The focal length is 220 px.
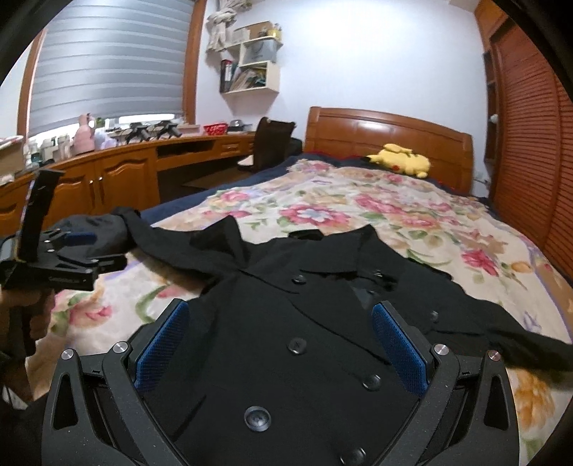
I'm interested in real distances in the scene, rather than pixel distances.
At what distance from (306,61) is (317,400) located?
89.46 inches

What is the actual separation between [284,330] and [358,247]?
0.799 feet

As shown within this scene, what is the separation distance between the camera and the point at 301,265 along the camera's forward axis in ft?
1.275

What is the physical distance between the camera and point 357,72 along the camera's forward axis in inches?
55.99

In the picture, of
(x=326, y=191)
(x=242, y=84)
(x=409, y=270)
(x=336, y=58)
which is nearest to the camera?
(x=409, y=270)

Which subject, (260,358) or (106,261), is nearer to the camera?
(106,261)

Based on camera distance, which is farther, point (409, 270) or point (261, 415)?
point (409, 270)

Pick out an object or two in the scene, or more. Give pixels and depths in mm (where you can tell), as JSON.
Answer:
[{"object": "headboard", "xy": [387, 132], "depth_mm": 1466}, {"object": "yellow plush toy", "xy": [401, 159], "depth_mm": 1307}, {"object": "black coat", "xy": [287, 322], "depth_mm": 272}, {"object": "wooden desk", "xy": [118, 172], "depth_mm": 853}, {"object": "slatted wardrobe", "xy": [530, 143]}]

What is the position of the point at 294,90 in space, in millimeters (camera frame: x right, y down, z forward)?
(134, -1369, 1729)

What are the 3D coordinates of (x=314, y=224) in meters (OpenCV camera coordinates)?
(0.093, -0.037, 0.596)

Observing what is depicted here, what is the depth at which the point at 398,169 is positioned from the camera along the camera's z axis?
1316 mm

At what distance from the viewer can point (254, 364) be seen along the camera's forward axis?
0.208 m

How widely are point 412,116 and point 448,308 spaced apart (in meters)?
1.772

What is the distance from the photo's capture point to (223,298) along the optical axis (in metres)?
0.288

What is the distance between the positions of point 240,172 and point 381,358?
5.050ft

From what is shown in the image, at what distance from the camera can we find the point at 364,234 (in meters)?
0.472

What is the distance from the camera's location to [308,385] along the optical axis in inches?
7.36

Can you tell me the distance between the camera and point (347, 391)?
0.177 m
